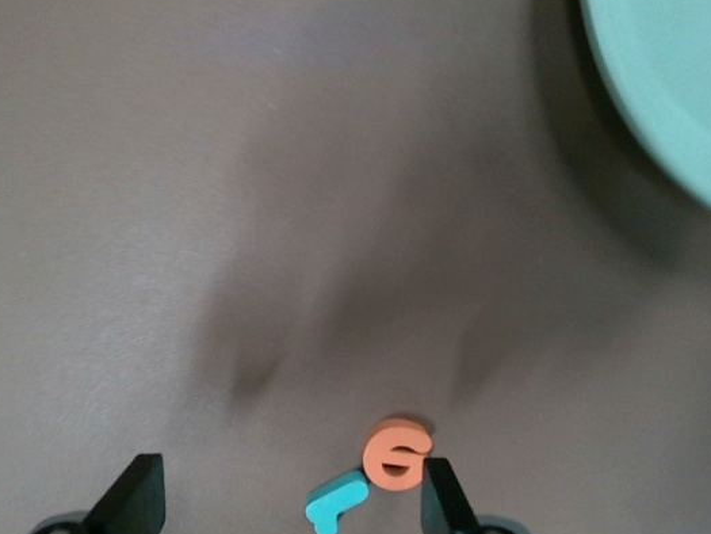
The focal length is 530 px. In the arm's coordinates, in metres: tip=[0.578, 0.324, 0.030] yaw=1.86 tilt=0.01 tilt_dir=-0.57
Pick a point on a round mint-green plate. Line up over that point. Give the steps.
Round mint-green plate: at (672, 22)
Where the gripper would land: (302, 429)
Gap right in the image ~ 0.126 m
Gap up in the image ~ 0.144 m
Image right, in the arm's axes = (cos(yaw), sin(yaw)) = (cos(1.86), sin(1.86)) = (-0.285, 0.958)
Image up, in the arm's axes = (-sin(yaw), cos(yaw)) = (-0.958, -0.285)
Move = gap right * image right + gap up * image up = 0.126 * (-0.285, 0.958) + 0.144 * (-0.958, -0.285) = (-0.174, 0.080) m
Target = tip + move = (0.578, 0.324) + (-0.174, 0.080) = (0.404, 0.404) m
Length of the move = sqrt((-0.174)**2 + 0.080**2) = 0.192 m
Already lined up (within 0.02 m)? 0.192 >= 0.02, so no
